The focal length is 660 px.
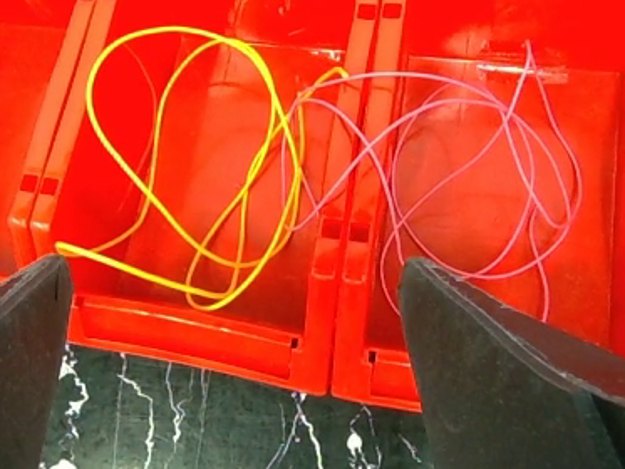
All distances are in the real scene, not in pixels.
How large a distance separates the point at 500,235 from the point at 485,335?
0.209m

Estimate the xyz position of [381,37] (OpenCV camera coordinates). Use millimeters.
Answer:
(26, -75, 248)

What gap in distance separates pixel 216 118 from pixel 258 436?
15.5 cm

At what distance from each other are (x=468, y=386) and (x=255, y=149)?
23.0 cm

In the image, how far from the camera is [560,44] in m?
0.300

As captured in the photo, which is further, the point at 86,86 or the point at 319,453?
the point at 319,453

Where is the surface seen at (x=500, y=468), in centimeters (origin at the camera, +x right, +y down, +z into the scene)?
(2.7, 3.3, 9.9)

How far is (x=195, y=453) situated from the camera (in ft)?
0.971

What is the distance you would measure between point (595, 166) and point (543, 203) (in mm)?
29

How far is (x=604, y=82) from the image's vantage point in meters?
0.317

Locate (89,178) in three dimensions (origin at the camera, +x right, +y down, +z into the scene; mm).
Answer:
(-94, -24, 267)

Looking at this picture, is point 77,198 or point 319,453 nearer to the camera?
point 77,198

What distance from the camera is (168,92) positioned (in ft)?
1.076

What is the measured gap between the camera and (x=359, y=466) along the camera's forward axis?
0.289 m

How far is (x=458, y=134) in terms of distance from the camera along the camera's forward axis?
31.7 cm

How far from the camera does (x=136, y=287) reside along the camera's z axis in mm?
307

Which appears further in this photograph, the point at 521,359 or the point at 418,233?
the point at 418,233

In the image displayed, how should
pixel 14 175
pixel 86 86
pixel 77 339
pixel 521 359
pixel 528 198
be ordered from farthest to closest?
pixel 14 175, pixel 528 198, pixel 77 339, pixel 86 86, pixel 521 359

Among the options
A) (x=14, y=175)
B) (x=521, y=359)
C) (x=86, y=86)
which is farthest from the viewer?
(x=14, y=175)

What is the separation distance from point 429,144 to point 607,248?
0.088 metres

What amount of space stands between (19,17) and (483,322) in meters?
0.335

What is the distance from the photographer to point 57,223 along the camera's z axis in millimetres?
248

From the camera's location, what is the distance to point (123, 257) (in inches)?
12.32
